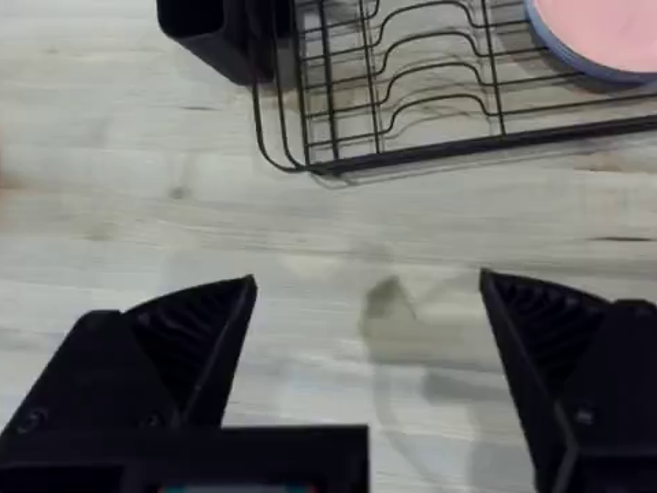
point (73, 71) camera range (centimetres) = 53
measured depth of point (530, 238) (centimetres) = 43
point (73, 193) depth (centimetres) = 52
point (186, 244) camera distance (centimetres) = 49
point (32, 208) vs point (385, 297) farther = point (32, 208)
